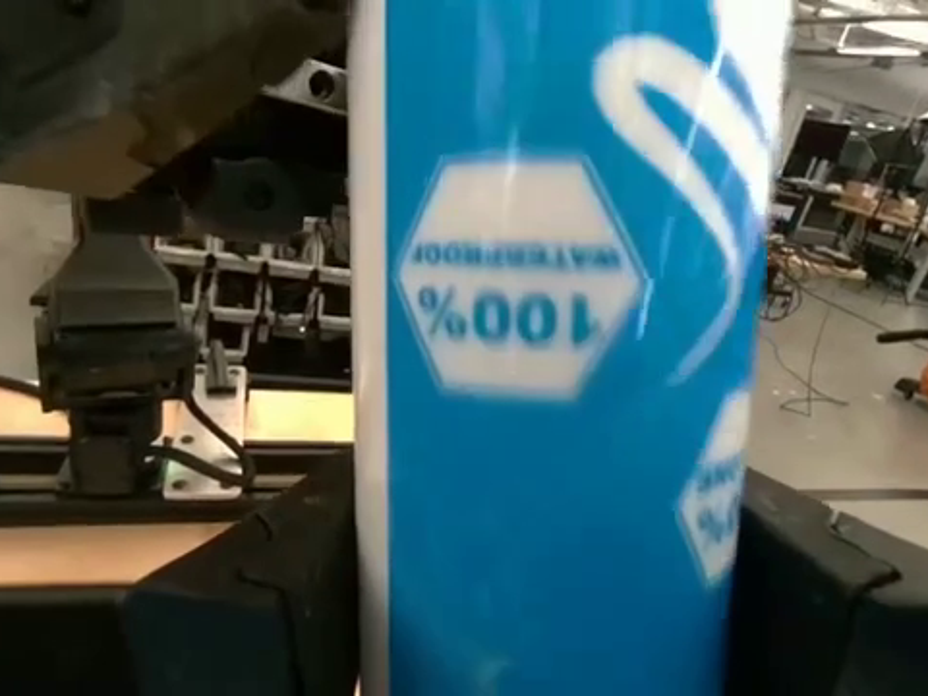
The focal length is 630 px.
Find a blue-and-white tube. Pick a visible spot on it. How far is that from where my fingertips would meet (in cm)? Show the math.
Where the fingertips would meet: pixel (522, 457), depth ≈ 10.9 cm
Blue-and-white tube: pixel (563, 122), depth ≈ 6.2 cm
Ahead = object depth − fingertip depth = 6.2 − 10.9 = -4.7 cm
Right of the fingertips ≈ 0.0 cm
Down from the fingertips ≈ -4.1 cm
Distance = √(ahead² + right² + down²) = √((-4.7)² + 0.0² + (-4.1)²) = 6.2 cm
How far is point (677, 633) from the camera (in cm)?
7.0
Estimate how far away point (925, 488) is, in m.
2.542
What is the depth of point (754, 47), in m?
0.064
